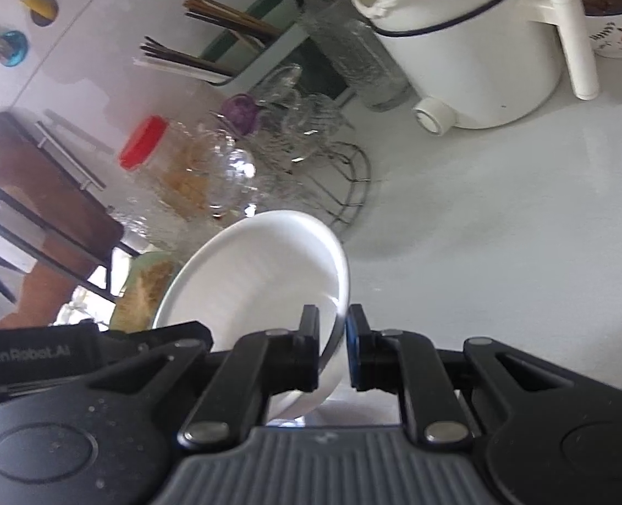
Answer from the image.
Out of the spot at pixel x=214, y=133 and the spot at pixel x=435, y=314, the one further from the camera is the spot at pixel x=214, y=133.
The estimated distance from the spot at pixel x=424, y=82 to the spot at pixel x=214, y=133 is 23.9 cm.
Between the spot at pixel x=84, y=32 and the spot at pixel x=226, y=450, the one lying at greater depth is the spot at pixel x=84, y=32.
